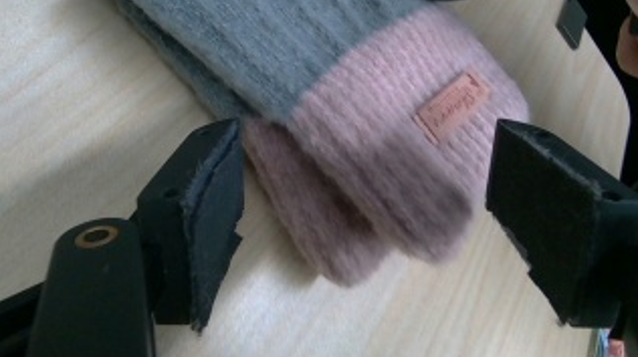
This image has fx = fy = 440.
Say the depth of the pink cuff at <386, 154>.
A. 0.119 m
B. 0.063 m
A

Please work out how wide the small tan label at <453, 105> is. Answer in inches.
0.5 in

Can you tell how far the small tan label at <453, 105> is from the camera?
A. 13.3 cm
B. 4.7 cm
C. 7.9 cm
A

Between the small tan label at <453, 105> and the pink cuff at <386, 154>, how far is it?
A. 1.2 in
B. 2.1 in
A

